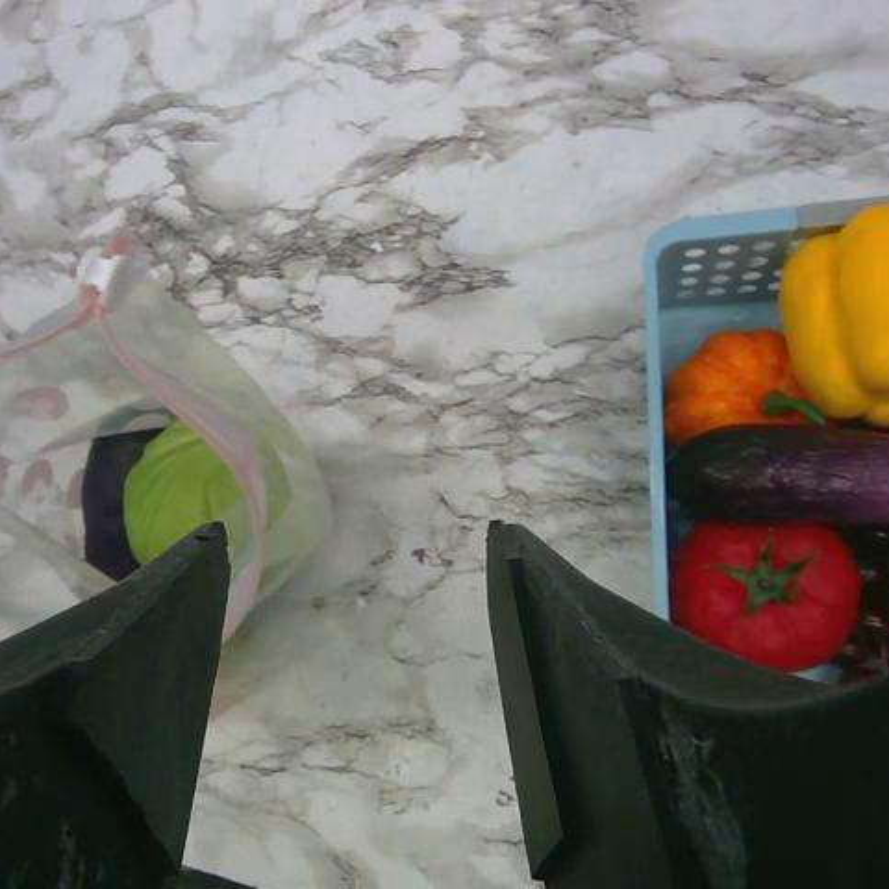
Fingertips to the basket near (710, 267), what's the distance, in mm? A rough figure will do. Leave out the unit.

283

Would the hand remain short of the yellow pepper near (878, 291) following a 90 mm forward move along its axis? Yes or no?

yes

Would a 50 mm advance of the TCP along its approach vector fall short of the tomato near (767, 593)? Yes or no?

yes

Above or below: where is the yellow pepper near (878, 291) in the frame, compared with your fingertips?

above

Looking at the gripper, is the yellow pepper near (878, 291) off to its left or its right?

right

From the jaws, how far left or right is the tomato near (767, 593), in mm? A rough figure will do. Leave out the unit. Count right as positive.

+170

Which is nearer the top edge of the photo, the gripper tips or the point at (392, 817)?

the gripper tips

